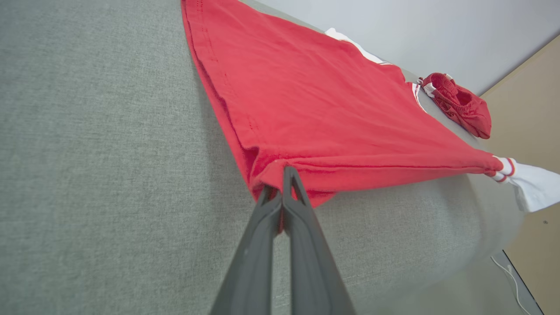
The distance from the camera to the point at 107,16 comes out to 17.1 centimeters.
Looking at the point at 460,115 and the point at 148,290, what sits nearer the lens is the point at 148,290.
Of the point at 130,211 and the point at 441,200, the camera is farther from the point at 441,200.
